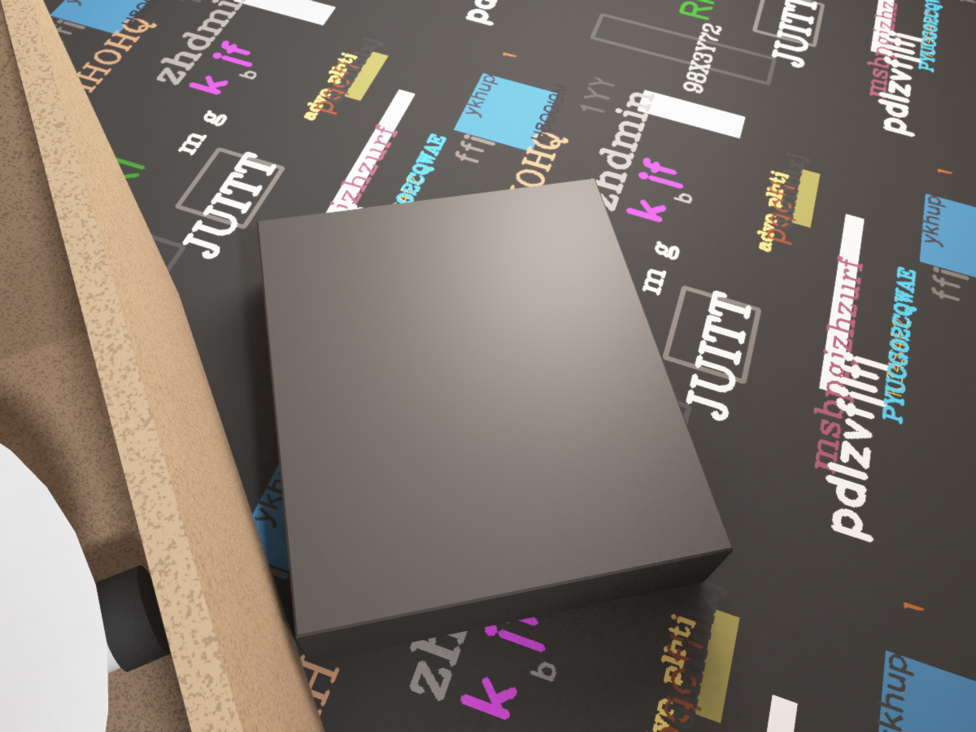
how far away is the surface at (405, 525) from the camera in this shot 28.3 centimeters.
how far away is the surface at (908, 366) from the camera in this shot 37.4 centimeters.
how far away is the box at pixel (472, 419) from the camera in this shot 30.5 centimeters.
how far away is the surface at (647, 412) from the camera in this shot 31.0 centimeters.
